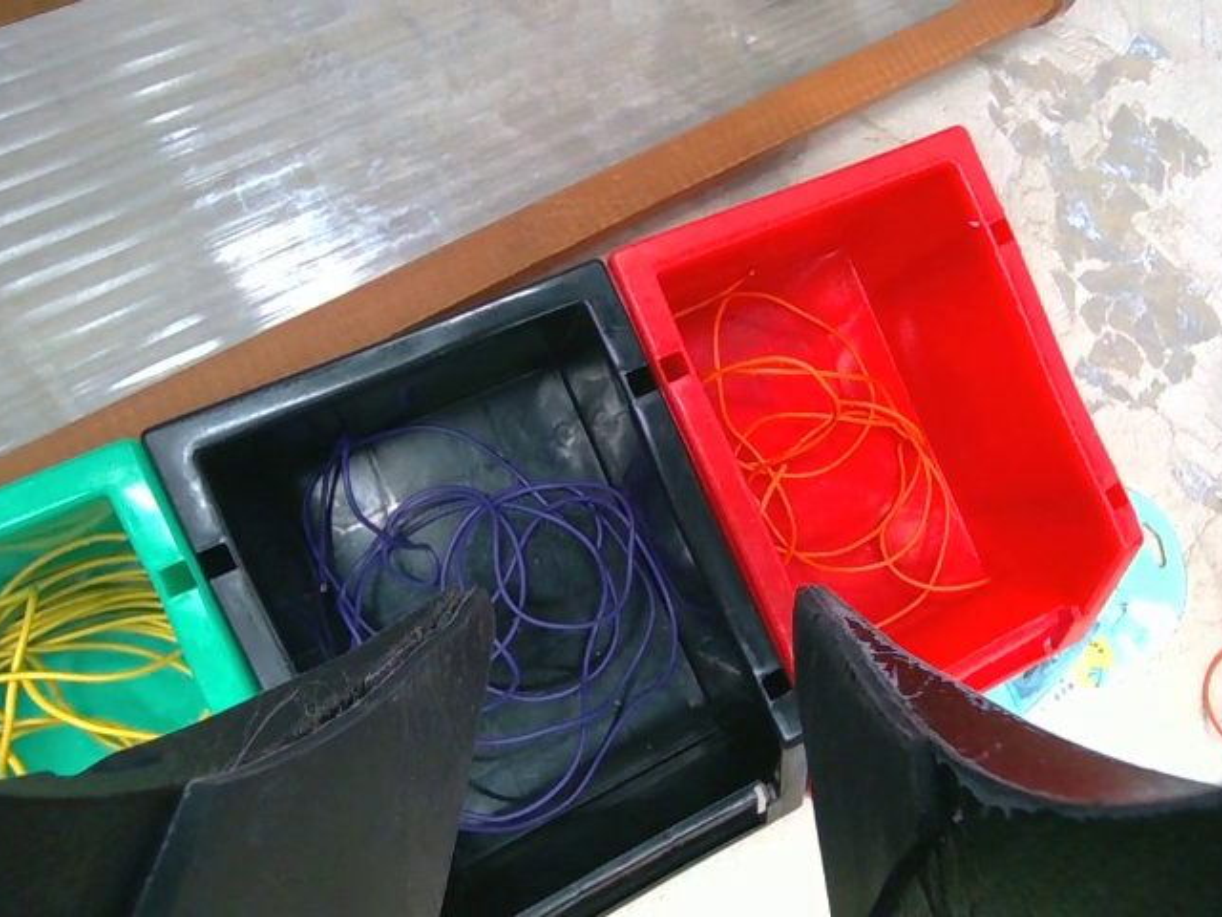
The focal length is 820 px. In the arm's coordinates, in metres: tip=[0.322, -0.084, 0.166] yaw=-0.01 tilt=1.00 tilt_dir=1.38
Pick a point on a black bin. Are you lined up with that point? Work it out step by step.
Black bin: at (447, 373)
Going straight down, the gripper lands at: (543, 594)
Error right in the picture ≈ -0.035 m
Error up in the picture ≈ 0.062 m
Picture right, in the arm's axes = (cos(yaw), sin(yaw)) = (cos(-0.01), sin(-0.01)) = (1.000, -0.010)
Picture up, in the arm's axes = (-sin(yaw), cos(yaw)) = (0.010, 1.000)
Move = error right * picture right + error up * picture up = -0.035 * (1.000, -0.010) + 0.062 * (0.010, 1.000) = (-0.034, 0.062) m
Target = tip + move = (0.322, -0.084) + (-0.034, 0.062) = (0.288, -0.022) m
Length of the move = sqrt((-0.034)^2 + 0.062^2) = 0.071 m
Lined up (within 0.02 m)? 0.071 >= 0.02, so no
